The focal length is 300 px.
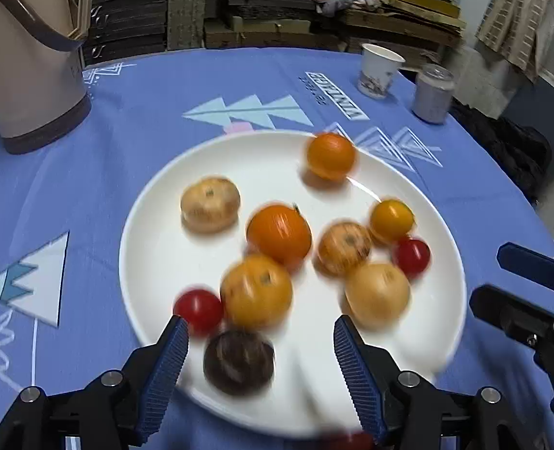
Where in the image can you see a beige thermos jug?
[24,37]

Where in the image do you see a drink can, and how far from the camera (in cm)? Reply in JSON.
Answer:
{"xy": [433, 94], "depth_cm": 39.3}

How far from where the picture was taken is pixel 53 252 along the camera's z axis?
205 mm

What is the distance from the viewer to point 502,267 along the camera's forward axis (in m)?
0.16

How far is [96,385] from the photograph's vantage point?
0.209ft

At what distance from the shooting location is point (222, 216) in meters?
0.21

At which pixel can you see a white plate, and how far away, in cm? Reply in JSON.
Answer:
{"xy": [164, 264], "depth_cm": 19.8}

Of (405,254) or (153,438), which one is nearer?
(153,438)

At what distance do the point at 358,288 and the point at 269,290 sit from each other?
5.8 cm

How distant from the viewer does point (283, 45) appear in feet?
3.89

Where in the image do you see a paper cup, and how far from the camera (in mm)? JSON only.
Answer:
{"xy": [377, 71], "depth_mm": 424}

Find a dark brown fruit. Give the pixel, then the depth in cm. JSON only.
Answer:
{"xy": [239, 362], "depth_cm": 14.3}

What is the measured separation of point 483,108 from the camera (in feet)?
4.11

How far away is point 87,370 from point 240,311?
0.12m

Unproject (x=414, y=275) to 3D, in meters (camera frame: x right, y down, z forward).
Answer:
(0.106, 0.038, 0.210)

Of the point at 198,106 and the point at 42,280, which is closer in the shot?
the point at 42,280

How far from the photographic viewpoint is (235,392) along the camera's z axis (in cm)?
13.6

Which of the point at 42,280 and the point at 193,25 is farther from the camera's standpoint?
the point at 193,25

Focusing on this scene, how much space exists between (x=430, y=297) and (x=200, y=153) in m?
0.23

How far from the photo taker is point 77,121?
0.33 meters

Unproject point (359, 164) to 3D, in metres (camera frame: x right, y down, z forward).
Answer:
(0.082, -0.060, 0.282)

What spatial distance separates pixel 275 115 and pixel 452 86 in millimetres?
294
